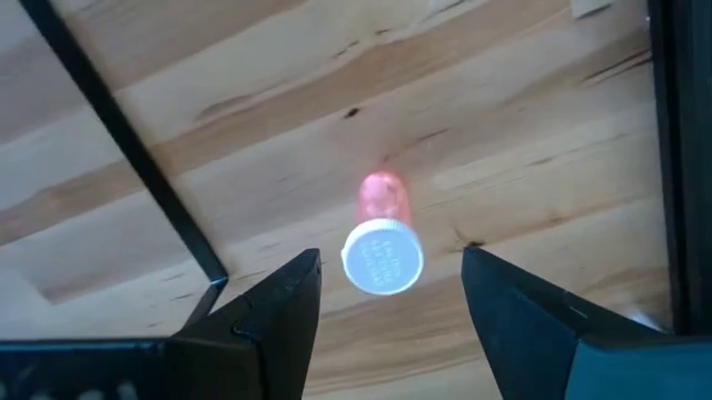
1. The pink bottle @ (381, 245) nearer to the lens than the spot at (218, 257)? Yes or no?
yes
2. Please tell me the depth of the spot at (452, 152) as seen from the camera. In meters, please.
about 0.169 meters
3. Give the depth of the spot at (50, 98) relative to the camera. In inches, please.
about 6.4 inches
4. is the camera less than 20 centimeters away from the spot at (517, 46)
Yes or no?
yes
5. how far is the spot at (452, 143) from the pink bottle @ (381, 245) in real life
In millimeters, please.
about 75 millimeters
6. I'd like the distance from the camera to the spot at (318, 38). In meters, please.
about 0.151 meters
